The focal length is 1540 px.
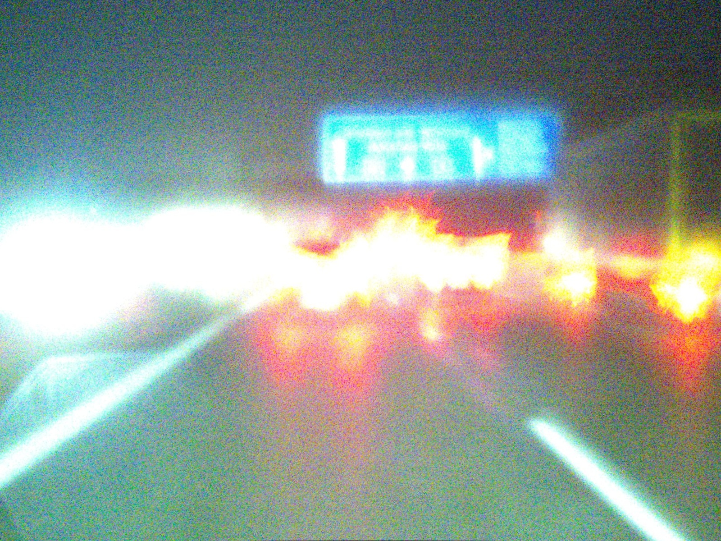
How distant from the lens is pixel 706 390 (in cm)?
2589

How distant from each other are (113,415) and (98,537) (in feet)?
19.6

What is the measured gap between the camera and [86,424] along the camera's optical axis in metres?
13.1

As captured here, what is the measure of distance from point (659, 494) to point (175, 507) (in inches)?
110

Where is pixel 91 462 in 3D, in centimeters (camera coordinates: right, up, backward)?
(-183, -130, -1053)

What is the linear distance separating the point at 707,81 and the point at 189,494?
18.4 metres

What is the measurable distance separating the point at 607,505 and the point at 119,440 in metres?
4.22

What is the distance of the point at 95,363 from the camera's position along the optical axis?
1870cm

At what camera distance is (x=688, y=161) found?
2587 cm

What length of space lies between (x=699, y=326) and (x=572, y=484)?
1651 cm

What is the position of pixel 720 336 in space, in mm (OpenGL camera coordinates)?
(6052, -1107, -25920)

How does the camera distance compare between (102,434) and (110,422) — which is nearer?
(102,434)

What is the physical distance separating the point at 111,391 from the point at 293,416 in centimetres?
282

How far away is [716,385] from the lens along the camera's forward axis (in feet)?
84.9

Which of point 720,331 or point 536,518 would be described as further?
point 720,331

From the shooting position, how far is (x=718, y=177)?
25.9m

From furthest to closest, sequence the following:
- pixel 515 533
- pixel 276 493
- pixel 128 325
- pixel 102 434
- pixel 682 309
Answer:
1. pixel 682 309
2. pixel 128 325
3. pixel 102 434
4. pixel 276 493
5. pixel 515 533

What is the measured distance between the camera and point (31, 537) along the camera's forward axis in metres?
7.98

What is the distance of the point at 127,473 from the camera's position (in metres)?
10.1

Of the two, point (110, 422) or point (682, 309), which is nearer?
point (110, 422)

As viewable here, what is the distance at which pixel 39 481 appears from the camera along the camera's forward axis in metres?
9.86

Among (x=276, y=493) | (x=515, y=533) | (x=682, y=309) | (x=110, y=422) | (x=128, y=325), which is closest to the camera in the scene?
(x=515, y=533)

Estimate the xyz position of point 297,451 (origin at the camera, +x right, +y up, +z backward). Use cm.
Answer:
(-47, -134, -1151)
